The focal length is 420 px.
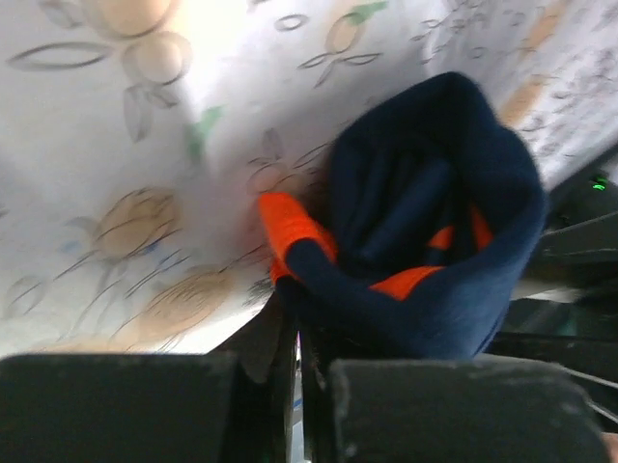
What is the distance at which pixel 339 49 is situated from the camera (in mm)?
86

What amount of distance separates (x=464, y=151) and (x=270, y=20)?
0.059 meters

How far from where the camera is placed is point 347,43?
3.40 inches

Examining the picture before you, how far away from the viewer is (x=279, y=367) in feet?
0.245

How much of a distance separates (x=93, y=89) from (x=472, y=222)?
8.8cm

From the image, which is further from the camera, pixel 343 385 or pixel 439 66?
pixel 439 66

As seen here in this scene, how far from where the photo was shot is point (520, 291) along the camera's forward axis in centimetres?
15.7

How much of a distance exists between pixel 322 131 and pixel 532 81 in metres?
0.106

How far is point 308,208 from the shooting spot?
12.2cm

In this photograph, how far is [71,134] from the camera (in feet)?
0.209

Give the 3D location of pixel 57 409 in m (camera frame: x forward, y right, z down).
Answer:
(0.031, -0.019, 0.014)

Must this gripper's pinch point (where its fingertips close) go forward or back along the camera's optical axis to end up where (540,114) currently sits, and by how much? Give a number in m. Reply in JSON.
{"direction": "forward", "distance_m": 0.043}

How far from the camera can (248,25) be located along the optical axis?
2.74 inches

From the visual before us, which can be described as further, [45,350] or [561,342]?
[561,342]

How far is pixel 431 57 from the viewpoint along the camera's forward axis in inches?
4.26

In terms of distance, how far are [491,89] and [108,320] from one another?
139 mm

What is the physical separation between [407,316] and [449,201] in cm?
4.2

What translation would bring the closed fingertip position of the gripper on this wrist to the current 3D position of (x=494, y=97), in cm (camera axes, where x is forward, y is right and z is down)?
(0.1, 7.1, -6.8)

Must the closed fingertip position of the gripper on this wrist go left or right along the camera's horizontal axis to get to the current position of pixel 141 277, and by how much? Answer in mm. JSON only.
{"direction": "left", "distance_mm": 35}

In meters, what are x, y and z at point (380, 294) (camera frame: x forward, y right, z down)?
(0.087, 0.015, 0.013)

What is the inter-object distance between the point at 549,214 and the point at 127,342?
1.114 ft

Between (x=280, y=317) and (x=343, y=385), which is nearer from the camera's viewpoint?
(x=343, y=385)

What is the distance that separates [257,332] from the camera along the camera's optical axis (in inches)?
3.68

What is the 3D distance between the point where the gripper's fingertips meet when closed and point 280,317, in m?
0.047

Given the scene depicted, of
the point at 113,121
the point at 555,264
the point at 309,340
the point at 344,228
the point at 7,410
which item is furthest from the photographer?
the point at 555,264

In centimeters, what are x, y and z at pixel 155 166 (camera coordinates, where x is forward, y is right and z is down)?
(7.8, -2.9, -1.2)

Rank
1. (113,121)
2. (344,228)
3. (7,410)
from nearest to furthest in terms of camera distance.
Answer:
(7,410) → (113,121) → (344,228)
